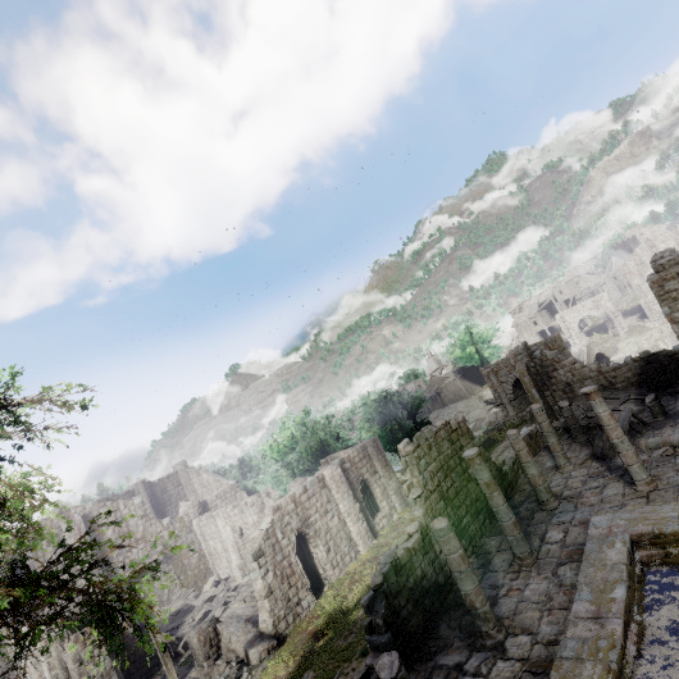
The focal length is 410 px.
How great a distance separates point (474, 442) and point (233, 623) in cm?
1694

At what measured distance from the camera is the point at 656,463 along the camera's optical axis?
597 inches

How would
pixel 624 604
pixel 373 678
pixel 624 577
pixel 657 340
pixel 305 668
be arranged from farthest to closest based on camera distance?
1. pixel 657 340
2. pixel 305 668
3. pixel 373 678
4. pixel 624 577
5. pixel 624 604

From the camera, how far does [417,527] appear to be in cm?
1426

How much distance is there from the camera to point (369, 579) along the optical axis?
22.4 metres

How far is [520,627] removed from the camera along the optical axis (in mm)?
10765

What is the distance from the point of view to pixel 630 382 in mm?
23846

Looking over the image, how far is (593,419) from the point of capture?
74.4ft

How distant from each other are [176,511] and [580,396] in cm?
4443

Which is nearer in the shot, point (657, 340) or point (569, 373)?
point (569, 373)

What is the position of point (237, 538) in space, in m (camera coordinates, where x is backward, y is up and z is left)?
(-36.08, -17.50, 8.77)

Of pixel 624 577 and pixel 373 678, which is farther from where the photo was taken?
pixel 373 678

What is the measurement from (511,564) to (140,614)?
44.0 feet

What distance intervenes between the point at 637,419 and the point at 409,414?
21359mm

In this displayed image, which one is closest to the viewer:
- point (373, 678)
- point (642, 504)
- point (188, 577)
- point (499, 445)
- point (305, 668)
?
point (373, 678)

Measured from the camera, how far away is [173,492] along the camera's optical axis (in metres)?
49.2

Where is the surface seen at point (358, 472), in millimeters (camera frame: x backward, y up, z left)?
(-29627, -9727, -1437)

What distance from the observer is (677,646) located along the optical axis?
836 cm

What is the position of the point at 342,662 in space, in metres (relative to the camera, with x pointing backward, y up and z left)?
(-16.49, -13.18, -0.18)

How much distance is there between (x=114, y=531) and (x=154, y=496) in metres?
12.2

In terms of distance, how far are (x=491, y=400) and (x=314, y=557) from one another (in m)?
46.8

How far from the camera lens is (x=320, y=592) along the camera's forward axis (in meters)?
24.3

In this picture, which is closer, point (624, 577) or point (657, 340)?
point (624, 577)
